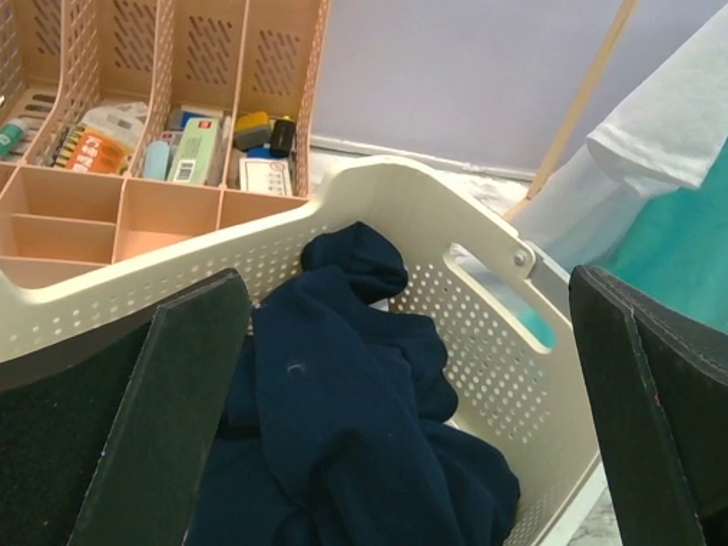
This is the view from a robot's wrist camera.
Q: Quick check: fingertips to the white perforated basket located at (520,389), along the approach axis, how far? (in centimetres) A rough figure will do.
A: About 9 centimeters.
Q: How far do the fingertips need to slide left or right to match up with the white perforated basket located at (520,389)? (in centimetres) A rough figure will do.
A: 7 centimeters to the right or so.
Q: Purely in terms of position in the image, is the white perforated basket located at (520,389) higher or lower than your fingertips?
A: The white perforated basket located at (520,389) is lower in the image.
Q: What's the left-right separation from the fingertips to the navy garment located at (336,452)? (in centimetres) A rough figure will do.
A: Should be 5 centimeters to the left.
